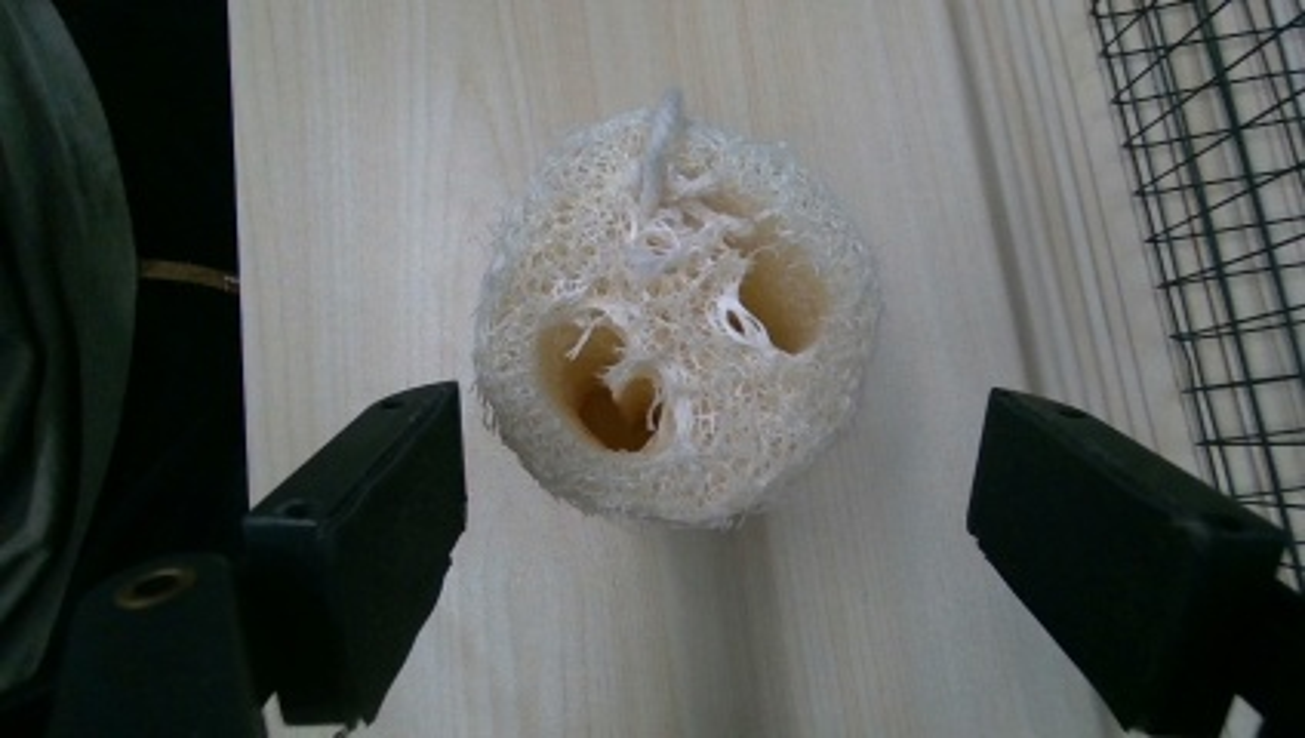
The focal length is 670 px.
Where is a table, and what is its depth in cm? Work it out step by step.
Pixel: (860, 613)
Edges: (247, 369), (1171, 369)
Size in pixels = 1171 - 247 = 924 px
Physical size ~ 24.7 cm
Depth = focal length * physical size / size in pixels = 670 * 24.7 / 924 = 17.9 cm
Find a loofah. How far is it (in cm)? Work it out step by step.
Pixel: (678, 315)
Edges: (549, 486), (793, 161)
Size in pixels = sqrt((793 - 549)**2 + (486 - 161)**2) = 406 px
Physical size ~ 6.0 cm
Depth = focal length * physical size / size in pixels = 670 * 6.0 / 406 = 9.9 cm
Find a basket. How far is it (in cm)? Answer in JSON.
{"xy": [1217, 198], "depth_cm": 17.6}
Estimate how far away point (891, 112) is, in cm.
18.5
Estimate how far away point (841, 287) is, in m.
0.10
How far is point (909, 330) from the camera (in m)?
0.18
